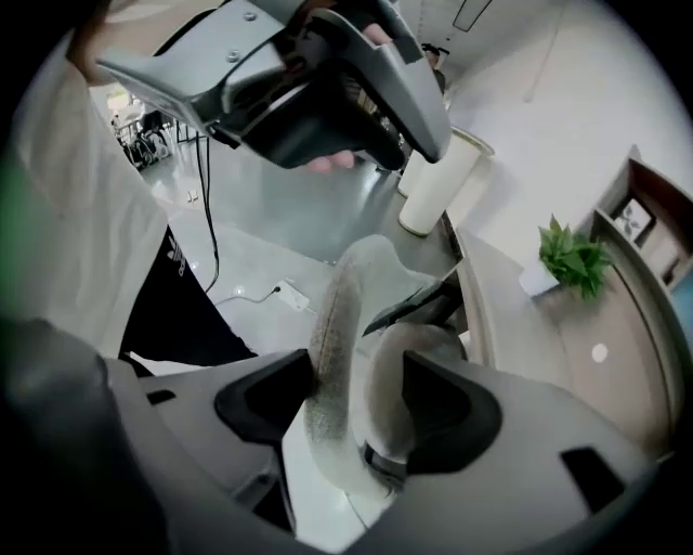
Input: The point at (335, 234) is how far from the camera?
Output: ~95.8 cm
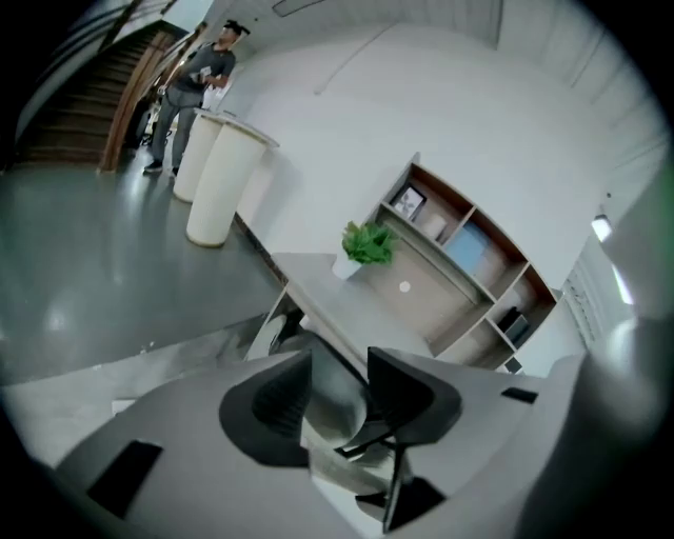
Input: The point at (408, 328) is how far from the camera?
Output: ~65.6 cm
